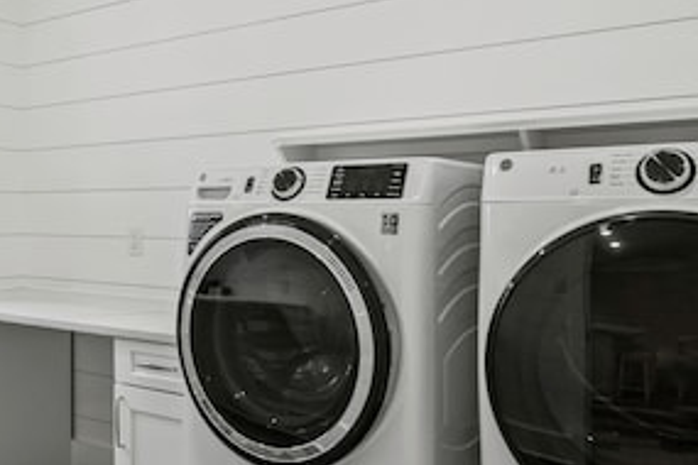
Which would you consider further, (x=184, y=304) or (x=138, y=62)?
(x=138, y=62)

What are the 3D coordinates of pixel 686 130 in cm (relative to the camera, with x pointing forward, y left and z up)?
(195, -78, 24)

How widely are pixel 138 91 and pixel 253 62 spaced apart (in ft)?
1.70

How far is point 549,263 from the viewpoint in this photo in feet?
4.71

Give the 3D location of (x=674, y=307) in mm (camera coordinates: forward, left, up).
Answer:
(1341, -514, -119)

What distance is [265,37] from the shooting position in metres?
2.52

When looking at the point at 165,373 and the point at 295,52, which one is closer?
the point at 165,373

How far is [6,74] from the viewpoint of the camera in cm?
300

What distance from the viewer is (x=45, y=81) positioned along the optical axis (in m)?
3.01

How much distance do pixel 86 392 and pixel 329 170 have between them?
175 centimetres

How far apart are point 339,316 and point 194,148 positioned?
1280 mm

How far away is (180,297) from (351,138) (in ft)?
2.24

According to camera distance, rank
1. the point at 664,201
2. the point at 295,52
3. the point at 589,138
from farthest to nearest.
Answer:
the point at 295,52 → the point at 589,138 → the point at 664,201

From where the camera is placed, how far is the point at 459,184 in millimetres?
1710

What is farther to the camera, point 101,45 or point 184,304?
point 101,45

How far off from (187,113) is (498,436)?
1654 mm

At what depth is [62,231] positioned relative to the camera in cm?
297

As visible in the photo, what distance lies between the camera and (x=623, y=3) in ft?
6.63

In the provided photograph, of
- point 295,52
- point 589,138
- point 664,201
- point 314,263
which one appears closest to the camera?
point 664,201

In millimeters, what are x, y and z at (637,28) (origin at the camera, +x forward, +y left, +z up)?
(2009, -696, 508)

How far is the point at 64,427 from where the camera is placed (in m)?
2.89

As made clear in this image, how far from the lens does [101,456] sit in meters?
2.87

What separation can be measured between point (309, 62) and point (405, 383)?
4.12ft
